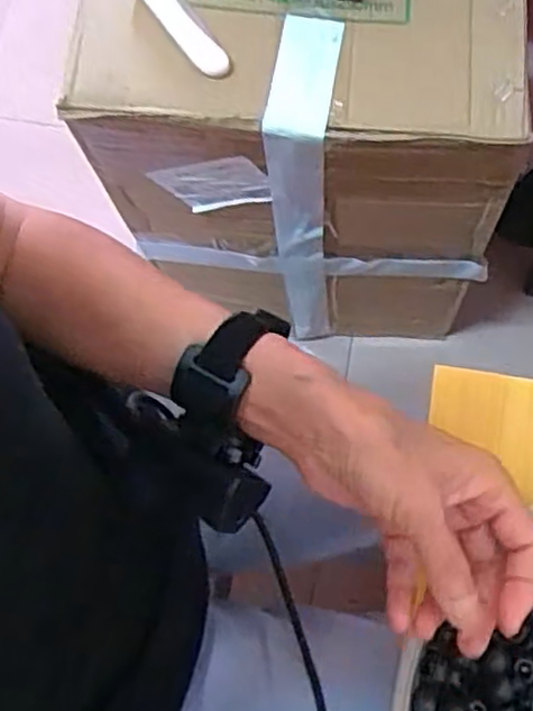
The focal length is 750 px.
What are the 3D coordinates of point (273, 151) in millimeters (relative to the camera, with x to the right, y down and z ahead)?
(6, -150, 541)

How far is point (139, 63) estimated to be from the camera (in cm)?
53.0

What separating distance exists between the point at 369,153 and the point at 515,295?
0.528 meters

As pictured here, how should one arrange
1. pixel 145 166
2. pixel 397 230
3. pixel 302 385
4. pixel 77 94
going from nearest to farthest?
pixel 302 385
pixel 77 94
pixel 145 166
pixel 397 230

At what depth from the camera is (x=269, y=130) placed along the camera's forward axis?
0.515 meters

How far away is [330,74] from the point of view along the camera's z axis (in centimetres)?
52.1

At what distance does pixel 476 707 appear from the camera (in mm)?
373

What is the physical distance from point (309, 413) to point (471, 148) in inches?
11.06

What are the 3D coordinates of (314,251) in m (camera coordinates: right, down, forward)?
(0.048, -0.103, 0.721)

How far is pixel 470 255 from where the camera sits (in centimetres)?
69.8

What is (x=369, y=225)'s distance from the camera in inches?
25.89

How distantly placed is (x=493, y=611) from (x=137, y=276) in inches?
8.85

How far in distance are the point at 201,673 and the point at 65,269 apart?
0.279 m

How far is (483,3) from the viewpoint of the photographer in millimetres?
540

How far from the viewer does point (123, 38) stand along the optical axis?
53.6cm

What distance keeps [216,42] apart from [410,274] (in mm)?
327

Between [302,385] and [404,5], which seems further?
[404,5]

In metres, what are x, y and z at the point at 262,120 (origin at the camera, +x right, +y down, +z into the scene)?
(-0.002, -0.162, 0.510)

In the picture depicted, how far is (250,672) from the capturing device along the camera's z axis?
1.614ft

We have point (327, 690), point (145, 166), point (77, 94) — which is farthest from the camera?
point (145, 166)

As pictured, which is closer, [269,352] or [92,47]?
[269,352]

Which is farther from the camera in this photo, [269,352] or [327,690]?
[327,690]

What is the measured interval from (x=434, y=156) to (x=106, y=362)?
0.289 m
